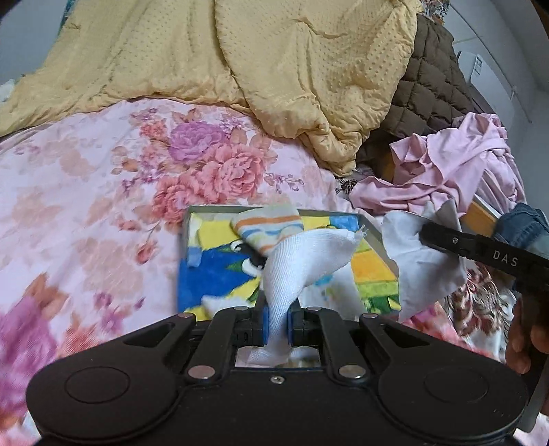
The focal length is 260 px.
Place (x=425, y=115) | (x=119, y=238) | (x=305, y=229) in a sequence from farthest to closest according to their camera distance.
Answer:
(x=425, y=115), (x=305, y=229), (x=119, y=238)

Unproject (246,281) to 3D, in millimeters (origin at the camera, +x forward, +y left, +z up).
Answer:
(345, 43, -61)

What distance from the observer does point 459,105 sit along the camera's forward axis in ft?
2.168

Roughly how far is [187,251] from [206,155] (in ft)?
0.866

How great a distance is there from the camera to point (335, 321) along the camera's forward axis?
0.303 ft

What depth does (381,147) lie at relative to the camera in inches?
27.87

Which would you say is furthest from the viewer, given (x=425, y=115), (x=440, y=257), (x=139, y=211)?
(x=425, y=115)

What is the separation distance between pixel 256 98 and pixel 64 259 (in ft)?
1.757

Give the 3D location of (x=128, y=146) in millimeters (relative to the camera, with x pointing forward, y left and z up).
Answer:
(415, 289, 176)

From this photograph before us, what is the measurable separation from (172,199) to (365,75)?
0.607 metres

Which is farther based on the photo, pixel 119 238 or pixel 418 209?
pixel 418 209

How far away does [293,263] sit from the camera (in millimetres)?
130

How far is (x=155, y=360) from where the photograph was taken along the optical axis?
0.060 m

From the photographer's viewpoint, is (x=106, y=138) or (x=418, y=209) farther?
(x=418, y=209)

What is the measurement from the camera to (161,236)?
1.191ft

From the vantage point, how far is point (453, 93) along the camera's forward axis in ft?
2.110

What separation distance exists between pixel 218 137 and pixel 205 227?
0.799 ft

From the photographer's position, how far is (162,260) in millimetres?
325

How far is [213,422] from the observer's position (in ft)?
0.140

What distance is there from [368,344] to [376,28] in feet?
2.805

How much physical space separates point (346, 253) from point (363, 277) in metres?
0.284

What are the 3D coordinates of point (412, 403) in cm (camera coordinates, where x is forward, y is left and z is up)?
(4.3, -3.1, -3.8)
